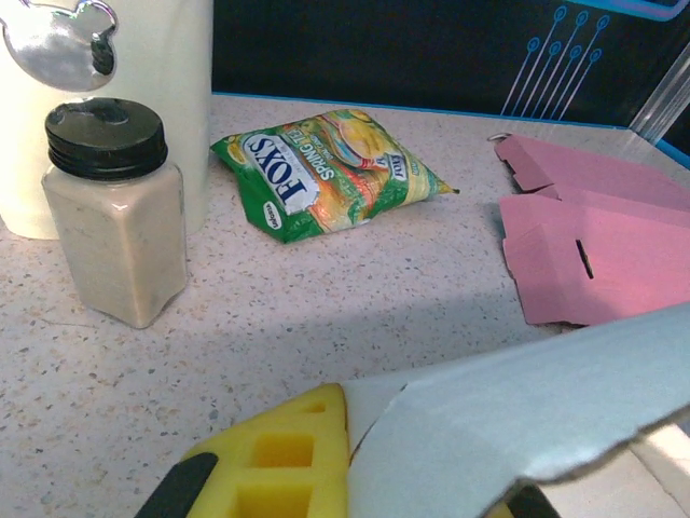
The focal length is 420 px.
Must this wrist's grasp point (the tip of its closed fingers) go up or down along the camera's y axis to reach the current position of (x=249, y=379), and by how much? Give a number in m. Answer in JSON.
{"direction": "down", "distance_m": 0.027}

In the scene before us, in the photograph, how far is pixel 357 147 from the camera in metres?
0.329

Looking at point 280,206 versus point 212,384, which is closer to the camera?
point 212,384

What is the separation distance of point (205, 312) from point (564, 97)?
1.995 ft

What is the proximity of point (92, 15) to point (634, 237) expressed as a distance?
0.399m

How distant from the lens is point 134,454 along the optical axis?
17.7cm

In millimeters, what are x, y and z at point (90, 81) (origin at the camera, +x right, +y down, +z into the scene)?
(-117, -81, 191)

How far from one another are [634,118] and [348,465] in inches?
32.08

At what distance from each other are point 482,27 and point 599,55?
202 mm

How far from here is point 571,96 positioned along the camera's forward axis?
61.2 cm

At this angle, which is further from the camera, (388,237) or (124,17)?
(388,237)

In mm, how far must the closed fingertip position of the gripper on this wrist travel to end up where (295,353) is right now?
141

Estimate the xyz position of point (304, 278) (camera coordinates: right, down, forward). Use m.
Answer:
(-0.026, 0.013, 0.272)

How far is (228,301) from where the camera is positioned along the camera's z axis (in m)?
0.246

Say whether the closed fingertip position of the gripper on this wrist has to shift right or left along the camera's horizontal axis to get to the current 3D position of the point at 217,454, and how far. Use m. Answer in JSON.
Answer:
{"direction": "left", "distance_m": 0.021}

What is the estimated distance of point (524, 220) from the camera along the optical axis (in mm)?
341

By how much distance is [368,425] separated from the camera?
0.233ft

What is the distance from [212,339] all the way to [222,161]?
177mm

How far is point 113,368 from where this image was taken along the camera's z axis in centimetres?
20.2

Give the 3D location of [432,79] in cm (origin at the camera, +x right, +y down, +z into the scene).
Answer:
(11.2, -22.8, 53.4)

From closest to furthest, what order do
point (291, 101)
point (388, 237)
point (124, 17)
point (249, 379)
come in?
point (124, 17)
point (249, 379)
point (388, 237)
point (291, 101)

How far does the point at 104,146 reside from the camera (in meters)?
0.155

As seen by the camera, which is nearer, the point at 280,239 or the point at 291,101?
the point at 280,239

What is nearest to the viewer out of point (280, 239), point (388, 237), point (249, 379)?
point (249, 379)

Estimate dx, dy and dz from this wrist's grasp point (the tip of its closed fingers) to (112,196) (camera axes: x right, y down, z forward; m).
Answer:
(-0.093, -0.058, 0.071)

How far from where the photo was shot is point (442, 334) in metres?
0.264

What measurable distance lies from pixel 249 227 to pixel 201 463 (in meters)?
0.246
